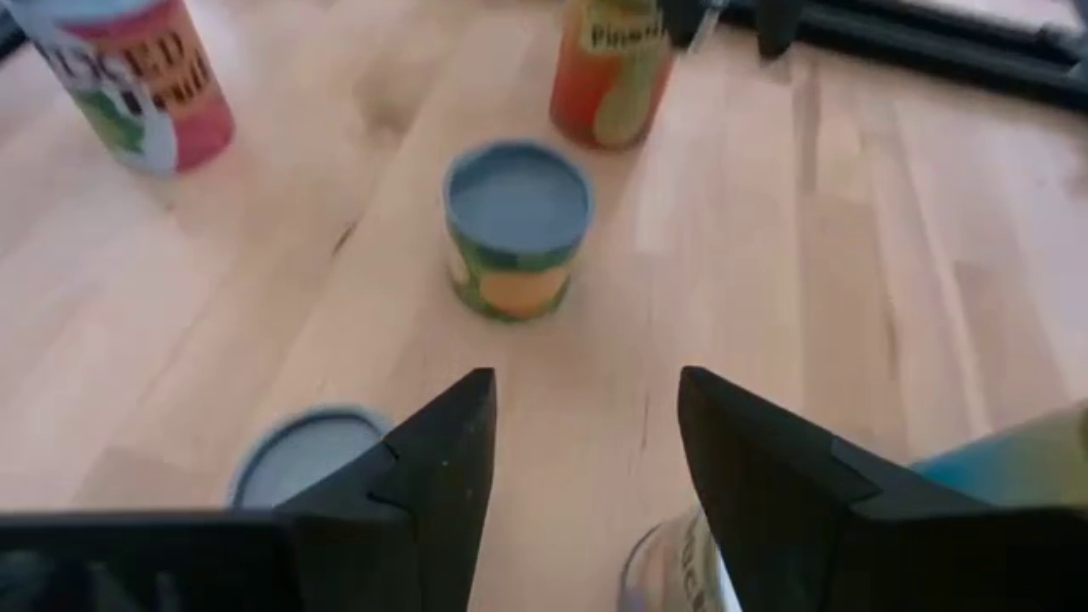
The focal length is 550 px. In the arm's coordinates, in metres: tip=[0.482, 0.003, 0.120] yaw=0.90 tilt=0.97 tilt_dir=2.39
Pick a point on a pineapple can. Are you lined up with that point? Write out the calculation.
Pineapple can: at (614, 68)
Spot straight below the gripper: (533, 540)
Gap right in the image: about 0.032 m
Gap up in the image: about 0.219 m
Image right, in the arm's axes = (cos(yaw), sin(yaw)) = (cos(0.90), sin(0.90)) = (0.622, 0.783)
Image up, in the arm's axes = (-sin(yaw), cos(yaw)) = (-0.783, 0.622)
Move = gap right * image right + gap up * image up = 0.032 * (0.622, 0.783) + 0.219 * (-0.783, 0.622) = (-0.152, 0.161) m
Target = tip + move = (0.482, 0.003) + (-0.152, 0.161) = (0.330, 0.164) m
Distance to move = sqrt((-0.152)^2 + 0.161^2) = 0.221 m
Lined up (within 0.02 m)? 0.221 >= 0.02, so no
